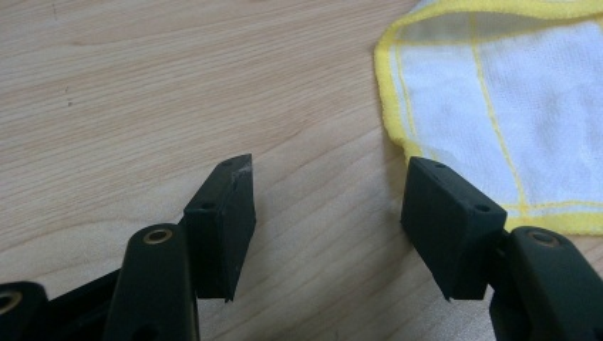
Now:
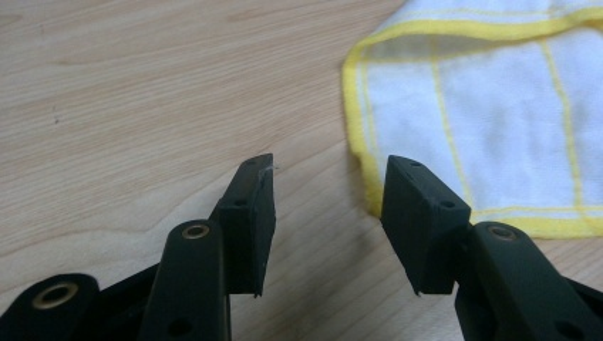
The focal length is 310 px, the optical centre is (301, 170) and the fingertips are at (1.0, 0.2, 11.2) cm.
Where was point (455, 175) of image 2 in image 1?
[505, 166]
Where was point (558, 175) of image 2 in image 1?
out of view
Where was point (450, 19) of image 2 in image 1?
out of view
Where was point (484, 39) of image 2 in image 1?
[535, 17]
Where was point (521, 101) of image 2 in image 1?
[577, 85]
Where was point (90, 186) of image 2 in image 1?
[106, 173]
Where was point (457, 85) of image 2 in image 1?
[502, 69]
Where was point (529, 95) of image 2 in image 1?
[586, 79]
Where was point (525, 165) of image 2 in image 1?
[583, 155]
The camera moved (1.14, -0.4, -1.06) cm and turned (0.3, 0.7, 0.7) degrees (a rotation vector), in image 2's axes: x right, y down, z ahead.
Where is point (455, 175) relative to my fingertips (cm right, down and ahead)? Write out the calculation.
In image 1: (505, 166)
Lens distortion: small
With the camera's turn undone = (505, 166) rotated by (-0.3, -0.7, -0.7) degrees = (500, 165)
Shift in x = 500 - 455 = 45 px
Pixels from centre = 500 - 301 = 199 px
Depth = (focal length · move right - pixels from centre · move ahead) / shift = (310 · 1.14 - 199 · (-1.06)) / 45 = (353.4 - (-210.94)) / 45 = 564.34 / 45 = 12.5 cm
Right of the camera = (x - centre x) · depth / focal length = (455 - 301) · 12.5 / 310 = 6.2 cm
Down from the camera = (y - centre y) · depth / focal length = (175 - 170) · 12.5 / 310 = 0.2 cm
From the fingertips = (right, down, depth) - fingertips = (6.2, 0.2, 12.5) - (1.0, 0.2, 11.2) = (5.2, 0.0, 1.3) cm
Between the fingers? no
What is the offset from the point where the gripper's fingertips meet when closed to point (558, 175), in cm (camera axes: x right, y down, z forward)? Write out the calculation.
In image 1: out of view, so can't triangulate
Depth ≈ 12.3 cm
Right of the camera = (x - centre x) · depth / focal length = (558 - 301) · 12.3 / 310 = 10.2 cm
Down from the camera = (y - centre y) · depth / focal length = (175 - 170) · 12.3 / 310 = 0.2 cm
From the fingertips = (right, down, depth) - fingertips = (10.2, 0.2, 12.3) - (1.0, 0.2, 11.2) = (9.2, 0.0, 1.1) cm
Between the fingers? no
